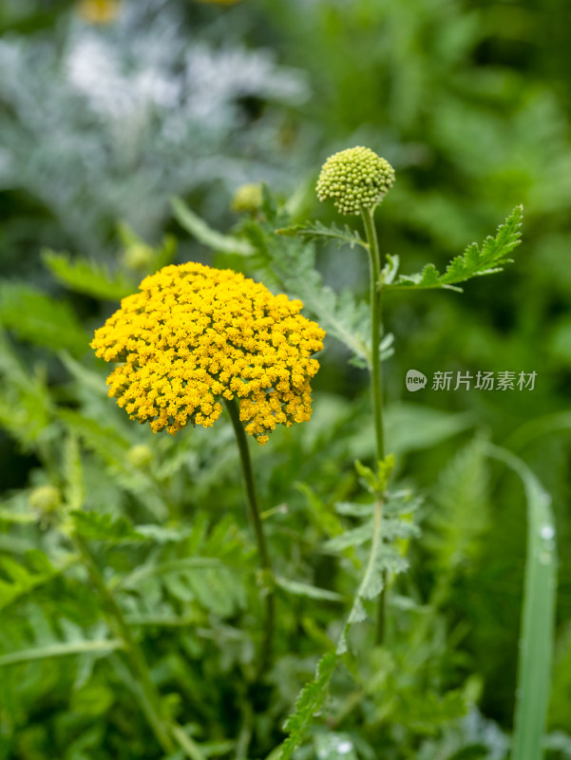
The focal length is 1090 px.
How far is the hairy stem at (376,371) from me, looking through this camera? Roughly is fine. Answer: I'd estimate 35 centimeters.
quick q: the point at (279,491) under 70 centimeters from the cam? Answer: Yes.
Which has more distance from the camera: the small green bud at (354,180) or the serrated leaf at (311,283)? Answer: That would be the serrated leaf.
Give the depth of the point at (265,385) relative to the camera. Roughly is fine. Answer: Depth: 31 centimeters.
20 centimeters — is the point at (113,527) closer than that to the camera? Answer: No.
